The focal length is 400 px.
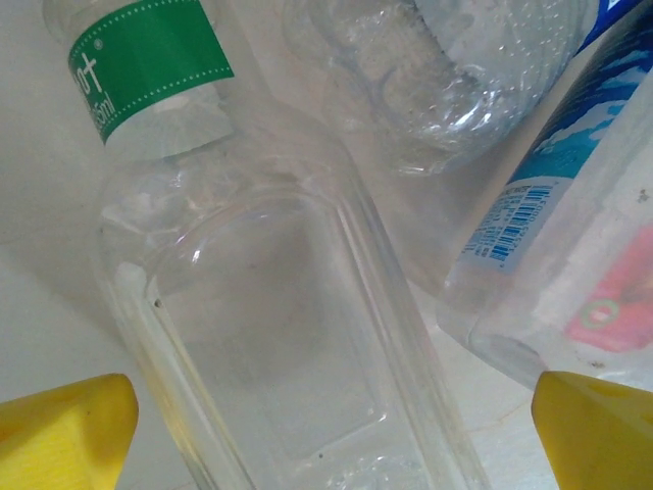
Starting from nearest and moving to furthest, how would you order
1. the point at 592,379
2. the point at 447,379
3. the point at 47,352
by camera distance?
1. the point at 592,379
2. the point at 47,352
3. the point at 447,379

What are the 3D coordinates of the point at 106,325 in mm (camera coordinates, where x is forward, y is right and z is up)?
(120, -67, -24)

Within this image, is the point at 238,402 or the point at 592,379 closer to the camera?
the point at 592,379

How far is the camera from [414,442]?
0.14 m

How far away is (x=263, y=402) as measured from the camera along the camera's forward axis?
0.13 meters

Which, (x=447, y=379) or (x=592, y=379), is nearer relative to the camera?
(x=592, y=379)

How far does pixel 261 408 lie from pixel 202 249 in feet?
0.18

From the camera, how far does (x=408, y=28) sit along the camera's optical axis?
0.417 feet

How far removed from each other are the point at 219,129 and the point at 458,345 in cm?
10.8

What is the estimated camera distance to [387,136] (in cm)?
13.0

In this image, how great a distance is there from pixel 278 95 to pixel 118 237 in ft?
0.21

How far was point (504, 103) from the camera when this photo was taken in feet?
0.43

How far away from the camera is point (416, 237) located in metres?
0.14

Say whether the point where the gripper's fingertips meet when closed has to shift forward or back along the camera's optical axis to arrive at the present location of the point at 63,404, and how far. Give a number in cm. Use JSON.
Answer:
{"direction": "back", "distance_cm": 1.7}

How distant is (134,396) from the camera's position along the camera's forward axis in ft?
0.31

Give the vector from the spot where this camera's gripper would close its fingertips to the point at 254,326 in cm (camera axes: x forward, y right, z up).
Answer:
(3.3, -2.4, 0.9)

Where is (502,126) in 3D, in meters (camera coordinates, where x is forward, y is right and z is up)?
(0.135, 0.059, 0.040)

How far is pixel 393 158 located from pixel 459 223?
0.106ft

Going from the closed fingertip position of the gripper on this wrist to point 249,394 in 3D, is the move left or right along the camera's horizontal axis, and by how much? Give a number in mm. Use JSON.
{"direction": "left", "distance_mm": 27}

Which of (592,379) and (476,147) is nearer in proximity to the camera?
(592,379)

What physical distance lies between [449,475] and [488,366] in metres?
0.04

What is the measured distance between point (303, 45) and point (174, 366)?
106 mm

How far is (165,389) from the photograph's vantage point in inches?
4.84

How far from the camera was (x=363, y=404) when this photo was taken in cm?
13.8

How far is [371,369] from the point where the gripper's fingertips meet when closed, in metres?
0.05

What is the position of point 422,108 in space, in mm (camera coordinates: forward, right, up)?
(131, 31, 44)

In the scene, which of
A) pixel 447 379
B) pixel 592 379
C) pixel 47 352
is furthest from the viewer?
pixel 447 379
